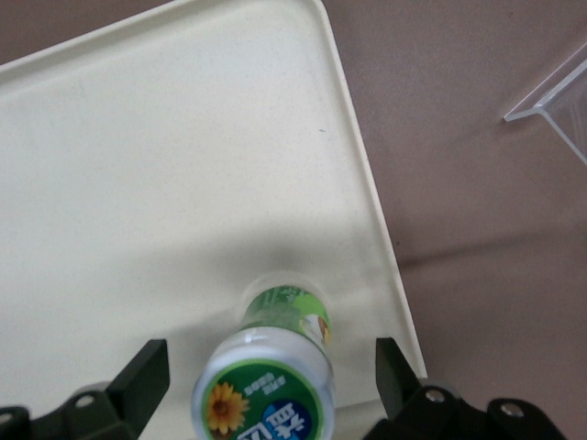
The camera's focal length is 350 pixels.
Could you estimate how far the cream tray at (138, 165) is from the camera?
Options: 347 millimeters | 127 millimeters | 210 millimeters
210 millimeters
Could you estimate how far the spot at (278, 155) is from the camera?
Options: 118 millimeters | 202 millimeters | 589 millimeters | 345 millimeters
202 millimeters
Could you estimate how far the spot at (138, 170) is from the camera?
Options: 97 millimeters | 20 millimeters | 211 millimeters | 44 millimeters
211 millimeters
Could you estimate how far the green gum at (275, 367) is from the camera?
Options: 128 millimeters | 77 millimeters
128 millimeters
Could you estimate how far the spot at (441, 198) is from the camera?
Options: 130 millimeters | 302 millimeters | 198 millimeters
198 millimeters
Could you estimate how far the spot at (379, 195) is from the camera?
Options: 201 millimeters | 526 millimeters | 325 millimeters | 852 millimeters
201 millimeters
